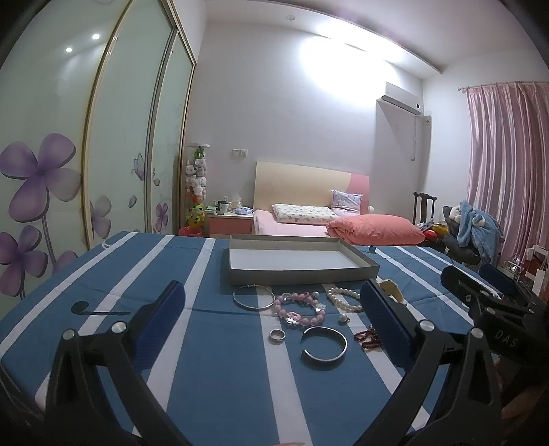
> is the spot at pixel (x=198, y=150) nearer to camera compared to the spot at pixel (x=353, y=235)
nope
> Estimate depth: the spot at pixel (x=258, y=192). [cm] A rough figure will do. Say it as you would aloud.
two hundred thirty-six centimetres
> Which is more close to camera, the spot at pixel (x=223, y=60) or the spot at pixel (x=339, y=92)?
the spot at pixel (x=223, y=60)
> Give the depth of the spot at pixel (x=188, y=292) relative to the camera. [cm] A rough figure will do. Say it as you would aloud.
thirty-three centimetres
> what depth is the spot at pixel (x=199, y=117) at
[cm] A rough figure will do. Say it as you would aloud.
two hundred twelve centimetres
